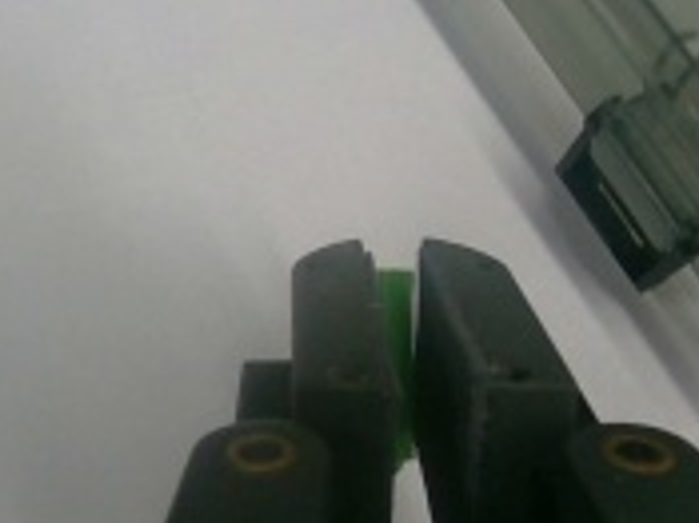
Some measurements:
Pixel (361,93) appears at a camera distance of 0.17 m.
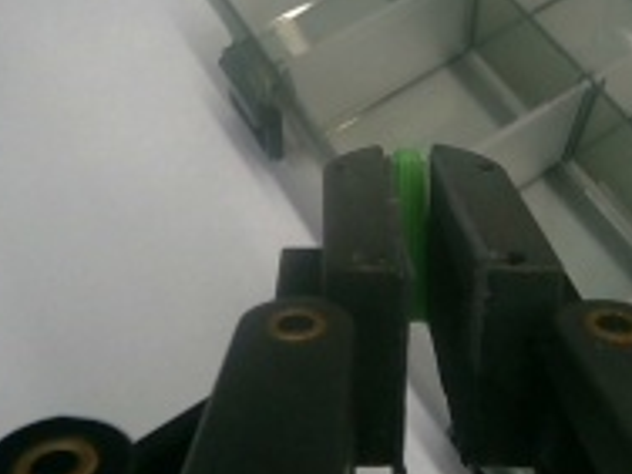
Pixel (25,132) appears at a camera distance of 0.24 m.
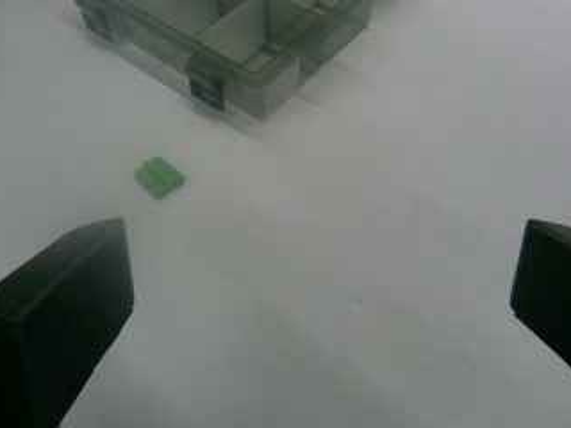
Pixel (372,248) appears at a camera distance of 0.21 m.
